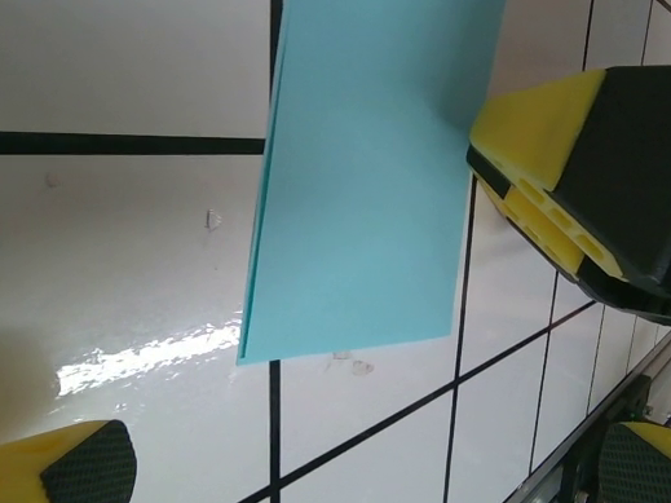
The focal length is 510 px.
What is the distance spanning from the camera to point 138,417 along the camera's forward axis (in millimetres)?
119

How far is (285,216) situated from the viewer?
0.14 meters

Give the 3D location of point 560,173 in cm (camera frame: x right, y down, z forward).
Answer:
(6.0, -2.1, 13.3)

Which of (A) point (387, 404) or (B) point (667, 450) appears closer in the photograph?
(B) point (667, 450)

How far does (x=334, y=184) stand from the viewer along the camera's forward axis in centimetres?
14.9

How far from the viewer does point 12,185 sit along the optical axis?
9.3 cm

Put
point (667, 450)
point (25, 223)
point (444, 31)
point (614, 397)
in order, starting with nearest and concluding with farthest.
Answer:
1. point (667, 450)
2. point (25, 223)
3. point (444, 31)
4. point (614, 397)

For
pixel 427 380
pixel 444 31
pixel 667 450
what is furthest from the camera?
pixel 427 380

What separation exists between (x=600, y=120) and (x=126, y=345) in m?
0.13

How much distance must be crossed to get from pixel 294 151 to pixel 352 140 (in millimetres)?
22

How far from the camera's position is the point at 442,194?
7.43 inches

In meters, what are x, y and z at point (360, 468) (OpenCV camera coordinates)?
(0.009, 0.078, 0.183)

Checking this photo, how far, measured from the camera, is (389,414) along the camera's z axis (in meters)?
0.19

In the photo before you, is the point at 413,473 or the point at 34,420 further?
the point at 413,473

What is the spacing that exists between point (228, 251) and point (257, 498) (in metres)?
0.08

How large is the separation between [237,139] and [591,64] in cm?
22.5

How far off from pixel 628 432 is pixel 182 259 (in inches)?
3.79

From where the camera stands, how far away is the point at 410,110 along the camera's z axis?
16.7 cm

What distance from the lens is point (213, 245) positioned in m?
0.12

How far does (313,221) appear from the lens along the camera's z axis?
5.74 inches

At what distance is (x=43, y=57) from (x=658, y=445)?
0.12 metres

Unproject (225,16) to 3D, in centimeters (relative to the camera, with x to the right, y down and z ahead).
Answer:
(-2.5, -5.3, 11.6)

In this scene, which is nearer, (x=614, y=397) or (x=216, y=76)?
(x=216, y=76)
